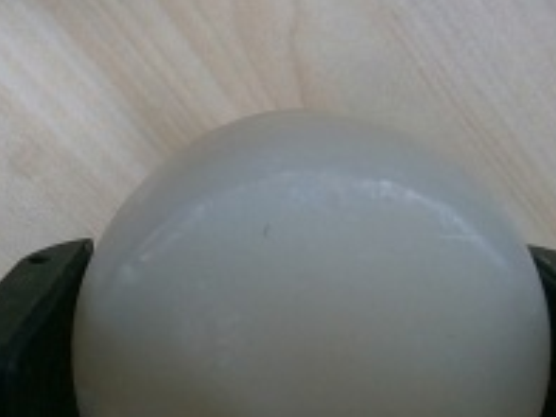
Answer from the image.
Depth check: which is nearer the camera, the spot at pixel [9, 191] or the smooth white ball at pixel [310, 344]? Use a full sentence.
Answer:
In the comparison between the spot at pixel [9, 191] and the smooth white ball at pixel [310, 344], the closer to the camera is the smooth white ball at pixel [310, 344].
From where the camera is, is the spot at pixel [390, 361] the more distant one compared to the spot at pixel [381, 69]? True or false?
Answer:
False
Which lies at a shorter distance from the camera: the spot at pixel [353, 15] or the spot at pixel [435, 185]? Use a full sentence.
Answer:
In the depth comparison of the spot at pixel [353, 15] and the spot at pixel [435, 185], the closer one is the spot at pixel [435, 185].
